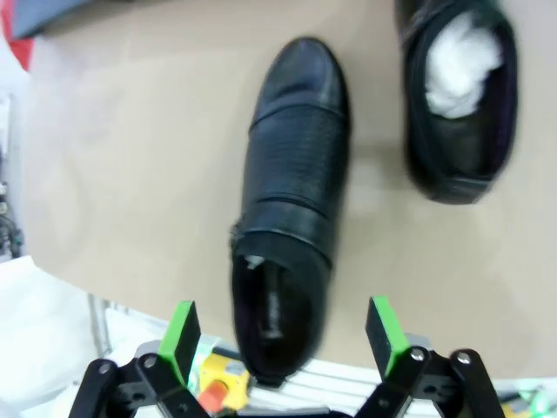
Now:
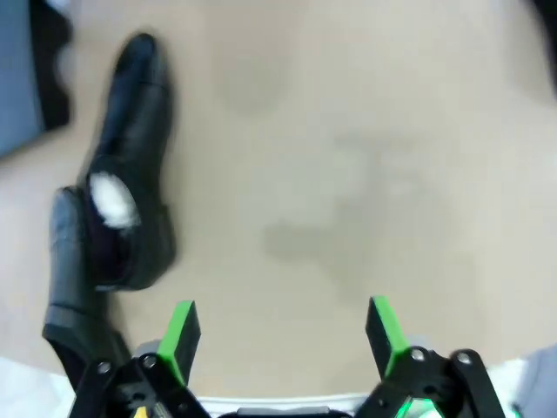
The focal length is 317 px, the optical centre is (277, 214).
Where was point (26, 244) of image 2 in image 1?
[174, 116]
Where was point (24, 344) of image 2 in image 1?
[104, 266]
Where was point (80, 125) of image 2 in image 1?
out of view
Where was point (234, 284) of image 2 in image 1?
[514, 230]
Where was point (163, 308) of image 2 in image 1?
[412, 246]
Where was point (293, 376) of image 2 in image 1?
[516, 353]
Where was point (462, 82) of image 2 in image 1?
out of view
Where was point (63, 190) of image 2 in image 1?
[308, 41]
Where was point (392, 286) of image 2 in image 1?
out of view
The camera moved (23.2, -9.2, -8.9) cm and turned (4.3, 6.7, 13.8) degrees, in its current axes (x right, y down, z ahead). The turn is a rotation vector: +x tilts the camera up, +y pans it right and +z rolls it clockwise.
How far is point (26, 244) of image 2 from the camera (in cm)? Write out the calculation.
In image 1: (174, 116)
Lens distortion: too large to triangulate
Depth by eye ≈ 38.1 cm
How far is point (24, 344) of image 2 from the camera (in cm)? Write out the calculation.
In image 1: (104, 266)
Lens distortion: too large to triangulate
Depth by eye ≈ 41.6 cm
